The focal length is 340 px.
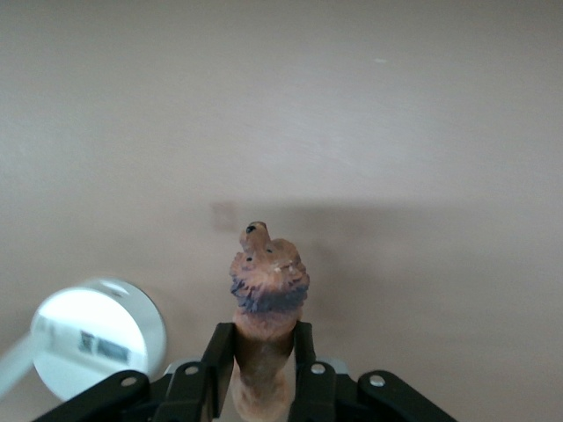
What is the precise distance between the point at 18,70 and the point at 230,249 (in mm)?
266

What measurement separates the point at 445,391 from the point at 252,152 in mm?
279

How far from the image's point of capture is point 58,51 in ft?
1.041

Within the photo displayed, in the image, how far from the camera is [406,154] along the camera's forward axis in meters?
0.288

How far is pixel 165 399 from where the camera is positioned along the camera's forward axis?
0.319 ft

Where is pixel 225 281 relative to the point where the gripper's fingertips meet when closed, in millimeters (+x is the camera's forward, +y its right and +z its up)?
(158, -45, -1)

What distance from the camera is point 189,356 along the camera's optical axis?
0.336 meters

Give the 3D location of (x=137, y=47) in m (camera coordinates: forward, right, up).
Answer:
(0.307, -0.133, 0.152)

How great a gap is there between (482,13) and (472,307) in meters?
0.242

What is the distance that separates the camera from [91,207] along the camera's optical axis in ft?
1.086

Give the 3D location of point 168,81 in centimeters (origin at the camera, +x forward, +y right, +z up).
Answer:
(30.7, -10.5, 12.1)

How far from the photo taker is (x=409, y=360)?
1.012 feet

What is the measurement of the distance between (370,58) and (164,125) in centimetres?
19.0

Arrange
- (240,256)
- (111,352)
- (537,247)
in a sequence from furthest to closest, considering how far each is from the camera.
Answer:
(111,352), (537,247), (240,256)

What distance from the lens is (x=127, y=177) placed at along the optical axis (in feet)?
1.058

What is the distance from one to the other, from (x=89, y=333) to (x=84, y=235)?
94mm

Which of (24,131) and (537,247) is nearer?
(537,247)

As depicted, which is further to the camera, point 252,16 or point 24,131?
point 24,131

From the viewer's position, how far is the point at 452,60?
27.5 centimetres

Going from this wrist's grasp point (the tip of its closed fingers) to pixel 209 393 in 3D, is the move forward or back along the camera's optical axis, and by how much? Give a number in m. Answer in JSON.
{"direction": "back", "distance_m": 0.047}

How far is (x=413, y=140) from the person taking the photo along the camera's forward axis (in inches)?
11.27

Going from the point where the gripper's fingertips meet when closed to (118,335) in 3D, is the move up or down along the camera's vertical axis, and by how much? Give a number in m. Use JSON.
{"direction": "down", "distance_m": 0.047}

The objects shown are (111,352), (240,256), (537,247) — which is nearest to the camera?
(240,256)

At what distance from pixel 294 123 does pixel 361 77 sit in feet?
0.223

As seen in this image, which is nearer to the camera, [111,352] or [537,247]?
[537,247]

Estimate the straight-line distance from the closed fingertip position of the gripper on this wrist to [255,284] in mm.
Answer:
48

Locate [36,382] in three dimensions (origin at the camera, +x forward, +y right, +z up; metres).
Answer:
(0.364, -0.267, -0.181)
